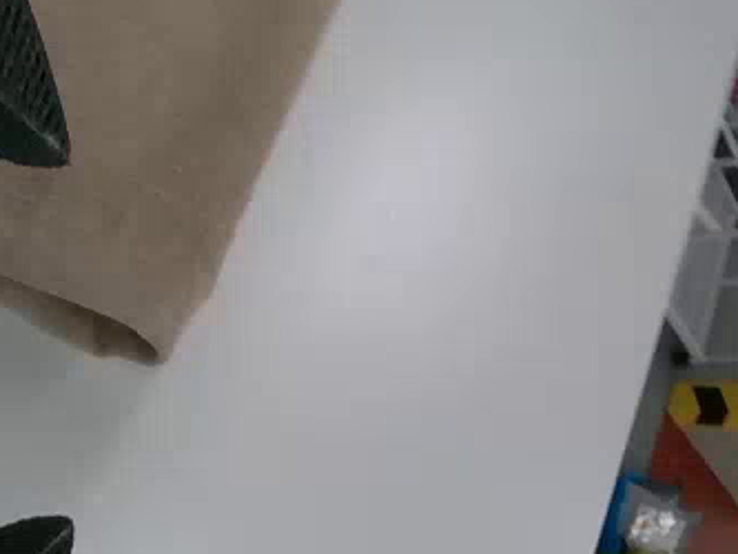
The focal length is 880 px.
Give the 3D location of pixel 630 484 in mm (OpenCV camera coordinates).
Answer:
(657, 522, 2144)

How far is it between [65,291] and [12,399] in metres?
0.043

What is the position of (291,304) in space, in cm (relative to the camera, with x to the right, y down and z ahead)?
(-3.6, 1.3, 41.0)

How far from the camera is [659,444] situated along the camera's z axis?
2438mm

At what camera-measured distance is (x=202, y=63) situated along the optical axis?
380 mm

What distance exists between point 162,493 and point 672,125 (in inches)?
21.23

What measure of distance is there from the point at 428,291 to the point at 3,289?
236 mm

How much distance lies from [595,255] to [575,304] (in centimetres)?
4.4

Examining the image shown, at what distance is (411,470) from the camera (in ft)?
1.515

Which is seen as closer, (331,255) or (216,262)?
(216,262)

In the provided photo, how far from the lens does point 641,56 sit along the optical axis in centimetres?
68.6

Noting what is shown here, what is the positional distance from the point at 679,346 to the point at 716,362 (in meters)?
0.128

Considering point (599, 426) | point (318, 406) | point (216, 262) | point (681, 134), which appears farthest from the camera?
point (681, 134)

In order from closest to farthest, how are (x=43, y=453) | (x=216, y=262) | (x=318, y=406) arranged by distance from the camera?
1. (x=43, y=453)
2. (x=216, y=262)
3. (x=318, y=406)

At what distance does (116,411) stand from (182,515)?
0.054 m

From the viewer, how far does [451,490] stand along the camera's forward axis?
1.593 feet

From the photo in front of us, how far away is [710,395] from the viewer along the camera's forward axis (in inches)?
95.00

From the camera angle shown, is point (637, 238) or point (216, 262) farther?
point (637, 238)

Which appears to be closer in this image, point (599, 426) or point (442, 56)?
point (442, 56)

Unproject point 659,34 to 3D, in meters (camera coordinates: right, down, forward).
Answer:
(0.234, -0.196, 0.711)

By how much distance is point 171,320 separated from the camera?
0.343m

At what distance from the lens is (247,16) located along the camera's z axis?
0.398 metres

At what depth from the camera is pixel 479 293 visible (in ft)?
1.696
